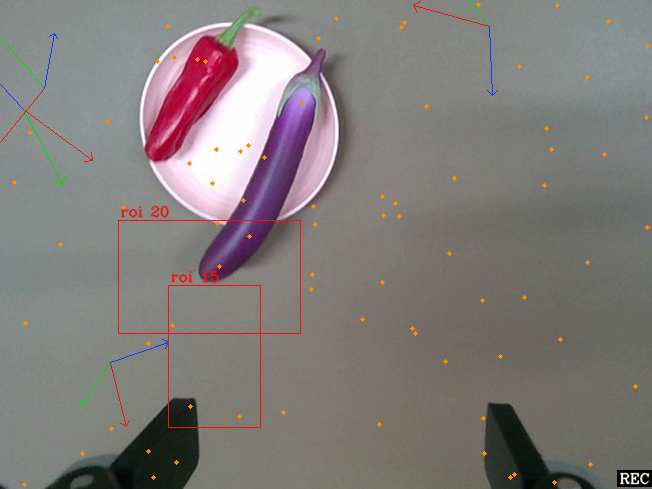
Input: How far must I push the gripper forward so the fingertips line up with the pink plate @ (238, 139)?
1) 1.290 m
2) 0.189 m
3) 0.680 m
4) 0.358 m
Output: 4
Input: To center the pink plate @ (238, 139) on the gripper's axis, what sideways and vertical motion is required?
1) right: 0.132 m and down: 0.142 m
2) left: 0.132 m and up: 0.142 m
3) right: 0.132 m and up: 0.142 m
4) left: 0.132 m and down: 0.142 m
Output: 2
